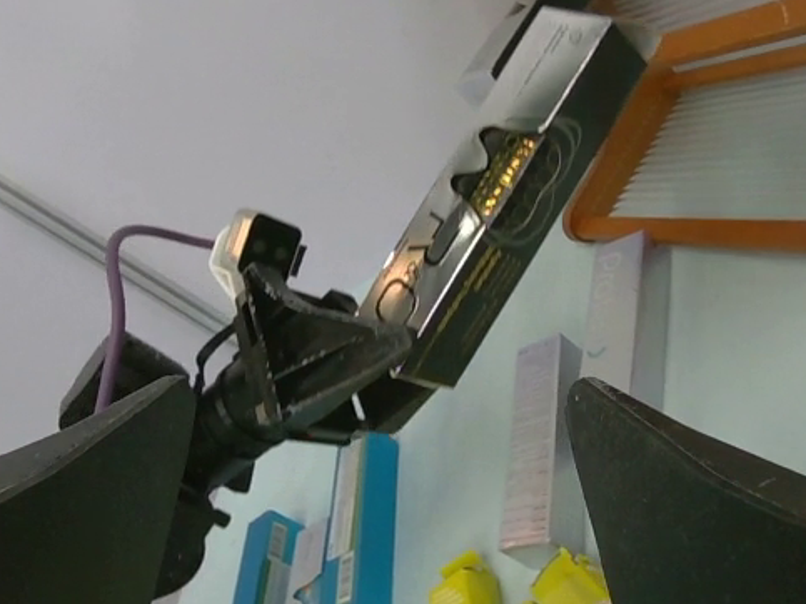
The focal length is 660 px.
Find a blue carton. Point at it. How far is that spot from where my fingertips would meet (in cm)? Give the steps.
Where the fingertips would meet: pixel (377, 391), depth ≈ 14.9 cm
Blue carton: pixel (359, 563), depth ≈ 54.3 cm
Ahead = object depth - fingertip depth = 54.3 - 14.9 = 39.4 cm
Right of the fingertips ≈ -1.8 cm
Down from the fingertips ≈ 18.8 cm
Straight-line distance = √(ahead² + right² + down²) = √(39.4² + (-1.8)² + 18.8²) = 43.7 cm
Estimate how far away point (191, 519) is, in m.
0.392
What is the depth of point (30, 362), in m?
0.890
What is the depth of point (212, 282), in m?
1.034
